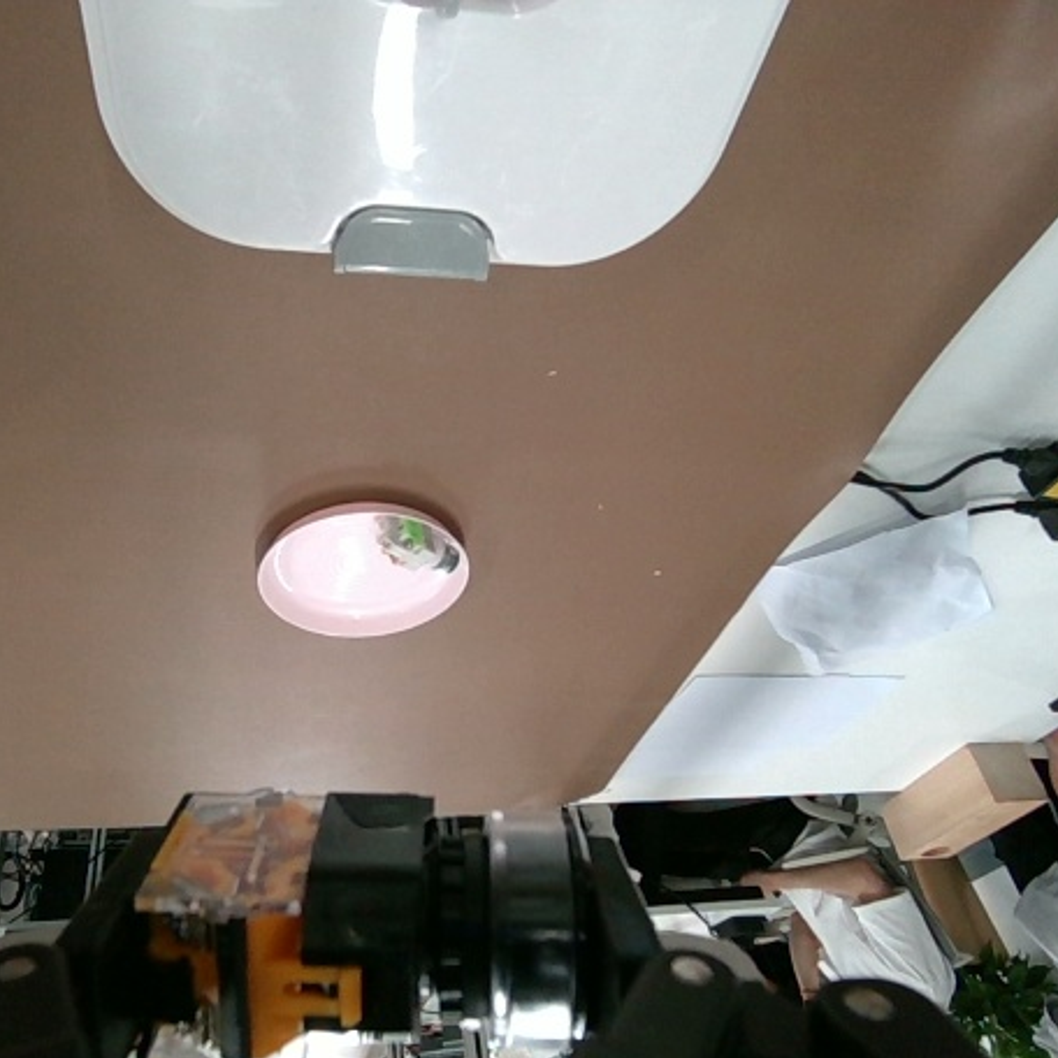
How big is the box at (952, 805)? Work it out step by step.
Real size ≈ 24.4 cm
Opposite edges: (895, 838), (1029, 761)
Size in pixels = √((1029 - 895)² + (838 - 761)²) = 155 px
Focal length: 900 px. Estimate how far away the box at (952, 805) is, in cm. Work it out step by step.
Distance from the camera = focal length · real size / size in pixels = 900 · 24.4 / 155 = 141.7 cm
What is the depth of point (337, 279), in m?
0.55
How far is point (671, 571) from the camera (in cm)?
86.1
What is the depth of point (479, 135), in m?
0.33
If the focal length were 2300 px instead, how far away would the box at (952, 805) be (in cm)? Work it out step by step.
Distance from the camera = focal length · real size / size in pixels = 2300 · 24.4 / 155 = 362.1 cm
